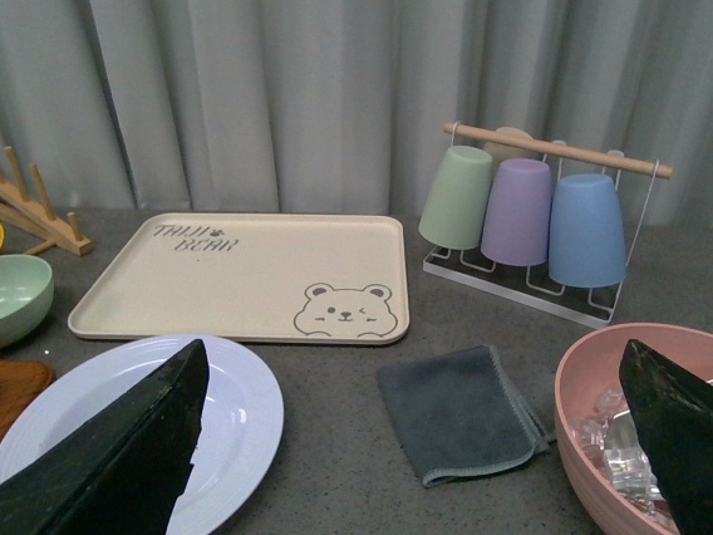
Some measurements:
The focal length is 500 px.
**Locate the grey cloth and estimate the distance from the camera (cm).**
(457, 408), 45.4 centimeters

